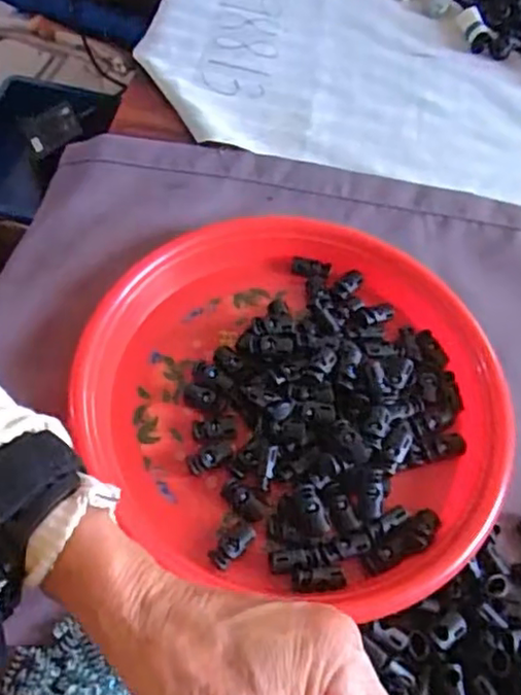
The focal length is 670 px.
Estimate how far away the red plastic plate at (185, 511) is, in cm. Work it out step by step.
Opposite edges: (66, 419), (514, 419)
Physical span ≈ 27.6 cm
Span in pixels = 514 - 66 = 448 px
Depth = focal length × physical span / span in pixels = 670 × 27.6 / 448 = 41.3 cm
